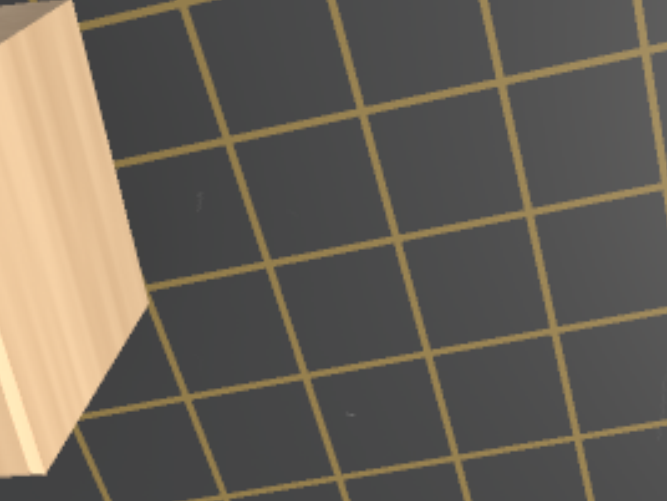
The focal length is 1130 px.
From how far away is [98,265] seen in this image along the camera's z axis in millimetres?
152

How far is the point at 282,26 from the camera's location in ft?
0.49

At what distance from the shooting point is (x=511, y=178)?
155 mm

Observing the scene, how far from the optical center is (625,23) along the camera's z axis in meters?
0.14

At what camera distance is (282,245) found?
164mm

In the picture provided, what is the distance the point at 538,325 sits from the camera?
16.4 centimetres

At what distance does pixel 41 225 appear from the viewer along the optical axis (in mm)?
136
